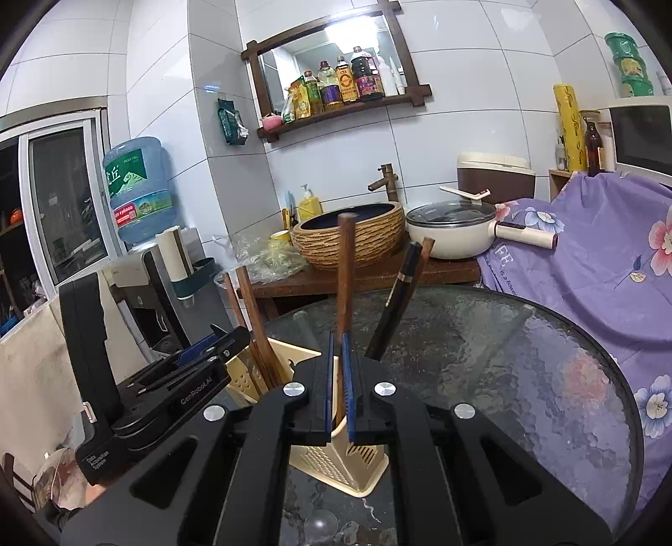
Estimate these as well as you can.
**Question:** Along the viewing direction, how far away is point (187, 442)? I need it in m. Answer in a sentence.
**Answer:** The depth of point (187, 442) is 0.053 m.

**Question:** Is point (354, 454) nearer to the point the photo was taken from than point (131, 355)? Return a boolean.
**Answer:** true

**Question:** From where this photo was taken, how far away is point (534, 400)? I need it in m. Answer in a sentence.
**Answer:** The z-distance from the camera to point (534, 400) is 0.232 m.

